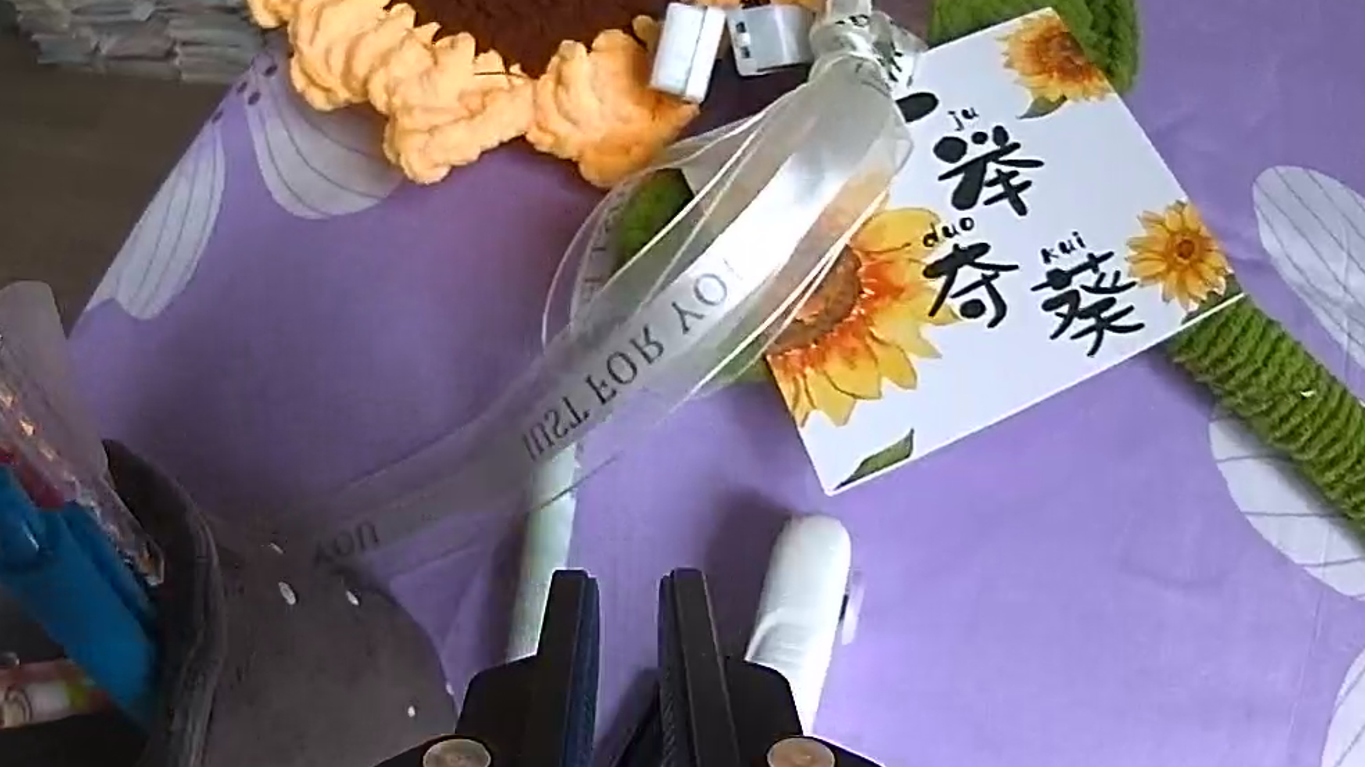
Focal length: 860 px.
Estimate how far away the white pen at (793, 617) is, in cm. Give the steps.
True size ≈ 1.6 cm
Edges: (757, 608), (838, 629)
Size in pixels = √((838 - 757)² + (629 - 608)²) = 84 px
Depth = focal length · true size / size in pixels = 860 · 1.6 / 84 = 16.4 cm
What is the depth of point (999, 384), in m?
0.17
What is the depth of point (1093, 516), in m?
0.17
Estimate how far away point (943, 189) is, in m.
0.18
